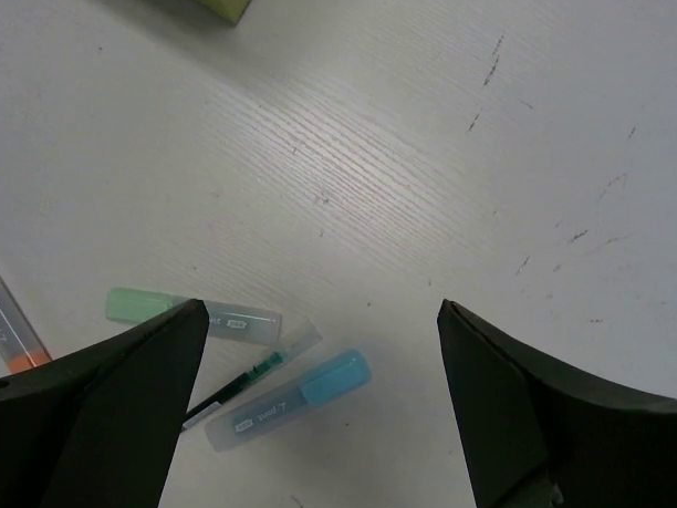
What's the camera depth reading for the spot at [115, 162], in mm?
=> 301
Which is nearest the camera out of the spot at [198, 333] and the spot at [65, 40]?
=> spot at [198, 333]
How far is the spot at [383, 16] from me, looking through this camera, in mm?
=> 296
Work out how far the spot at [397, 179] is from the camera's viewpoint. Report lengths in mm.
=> 298
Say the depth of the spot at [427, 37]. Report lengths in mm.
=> 296
